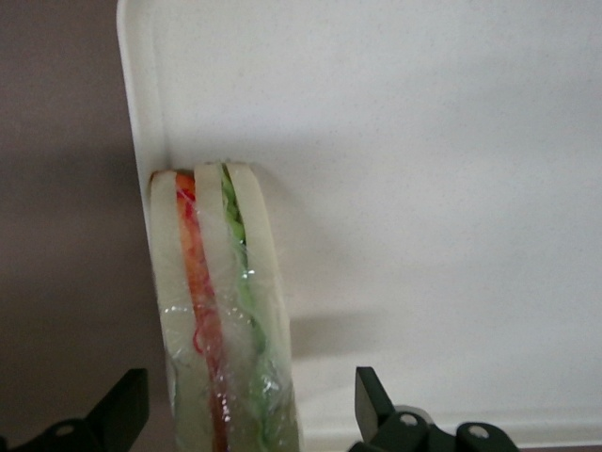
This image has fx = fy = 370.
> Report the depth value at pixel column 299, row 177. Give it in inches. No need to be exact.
It's 7 in away.
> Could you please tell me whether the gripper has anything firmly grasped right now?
No, its jaws are open and don't appear to be gripping anything.
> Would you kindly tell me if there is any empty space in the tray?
Yes, there is.
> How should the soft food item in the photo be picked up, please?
Please grip it gently by its sides so that the soft bread and filling aren't squashed.
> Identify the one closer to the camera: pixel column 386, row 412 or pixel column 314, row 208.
It looks like pixel column 386, row 412 is nearer.
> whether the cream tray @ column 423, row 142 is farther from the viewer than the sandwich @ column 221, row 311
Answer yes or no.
Yes
